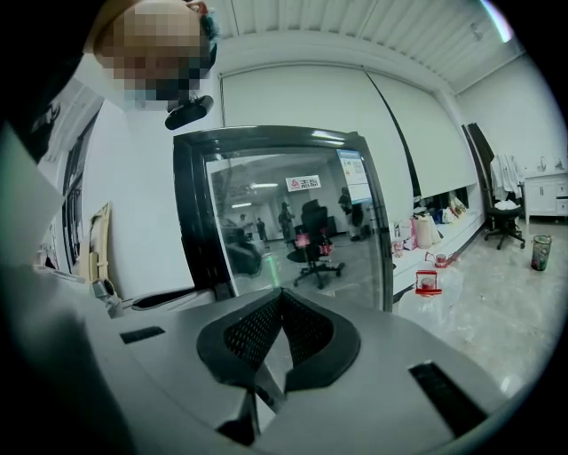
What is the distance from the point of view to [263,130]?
7.68 inches

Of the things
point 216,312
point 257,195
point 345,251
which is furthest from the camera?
point 345,251

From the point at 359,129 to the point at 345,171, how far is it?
137.0cm

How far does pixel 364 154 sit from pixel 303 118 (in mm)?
1153

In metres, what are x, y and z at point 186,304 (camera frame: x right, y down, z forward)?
(-0.094, 0.077, 0.100)

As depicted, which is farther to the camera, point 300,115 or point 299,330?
point 300,115

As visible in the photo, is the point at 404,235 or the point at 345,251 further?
the point at 404,235

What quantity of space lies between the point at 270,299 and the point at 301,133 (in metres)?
0.271

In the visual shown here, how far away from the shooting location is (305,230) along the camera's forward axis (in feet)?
0.769

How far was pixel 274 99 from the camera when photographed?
41.49 inches

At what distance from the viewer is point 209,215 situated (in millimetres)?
166

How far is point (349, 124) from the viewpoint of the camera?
3.611ft

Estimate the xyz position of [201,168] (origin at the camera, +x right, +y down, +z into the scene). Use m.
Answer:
(-0.116, -0.077, 0.160)

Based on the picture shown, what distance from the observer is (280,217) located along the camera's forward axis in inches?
8.56

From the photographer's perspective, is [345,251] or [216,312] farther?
[345,251]

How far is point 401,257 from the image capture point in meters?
1.003

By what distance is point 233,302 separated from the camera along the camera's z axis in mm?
82

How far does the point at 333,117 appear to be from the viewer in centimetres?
108.8

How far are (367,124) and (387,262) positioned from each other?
5.198 ft

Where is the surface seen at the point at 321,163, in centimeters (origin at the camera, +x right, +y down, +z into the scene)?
(7.6, -12.3, 25.6)

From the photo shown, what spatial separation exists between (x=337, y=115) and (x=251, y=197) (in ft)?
4.937

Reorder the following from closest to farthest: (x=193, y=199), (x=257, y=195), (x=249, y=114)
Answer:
(x=193, y=199)
(x=257, y=195)
(x=249, y=114)

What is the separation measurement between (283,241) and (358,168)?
237mm
